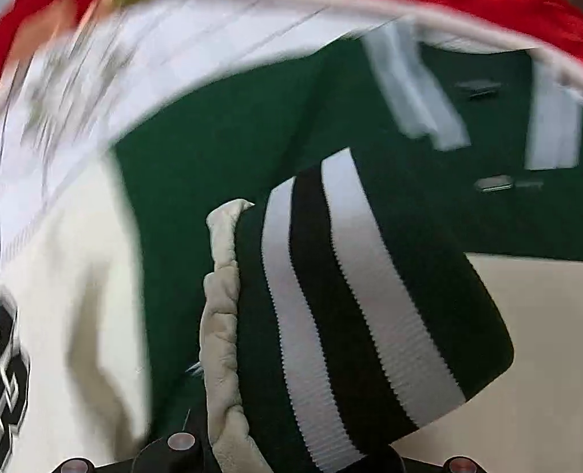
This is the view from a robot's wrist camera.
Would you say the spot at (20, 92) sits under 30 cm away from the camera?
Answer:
yes
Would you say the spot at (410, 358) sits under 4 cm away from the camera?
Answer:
no
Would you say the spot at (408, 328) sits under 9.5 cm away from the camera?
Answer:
yes
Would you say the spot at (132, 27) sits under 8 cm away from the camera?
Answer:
no
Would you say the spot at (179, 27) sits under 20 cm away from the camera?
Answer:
yes
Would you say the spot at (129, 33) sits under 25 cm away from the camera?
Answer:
yes
